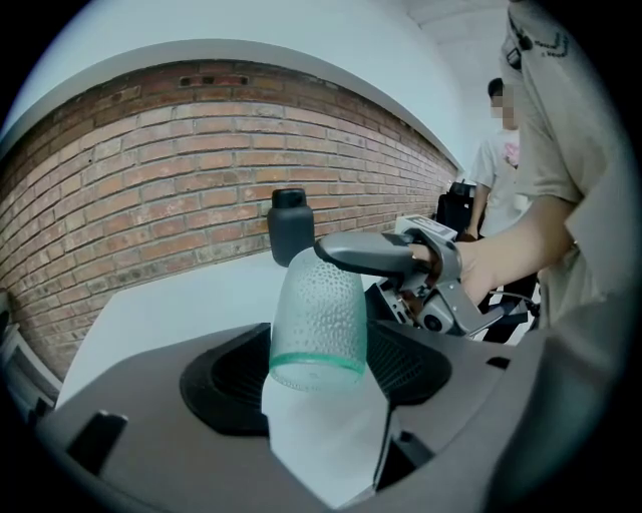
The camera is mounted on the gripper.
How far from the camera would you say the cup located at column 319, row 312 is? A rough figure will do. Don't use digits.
eighty-one millimetres
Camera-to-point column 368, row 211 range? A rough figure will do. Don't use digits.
seven hundred ninety-four millimetres
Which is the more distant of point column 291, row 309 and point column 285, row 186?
point column 285, row 186
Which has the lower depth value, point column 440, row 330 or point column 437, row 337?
point column 437, row 337
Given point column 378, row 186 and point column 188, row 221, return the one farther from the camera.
point column 378, row 186
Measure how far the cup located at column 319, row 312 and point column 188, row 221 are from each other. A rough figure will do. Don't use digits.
five hundred sixteen millimetres
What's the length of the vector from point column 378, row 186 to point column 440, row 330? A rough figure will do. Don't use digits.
eight hundred forty-eight millimetres
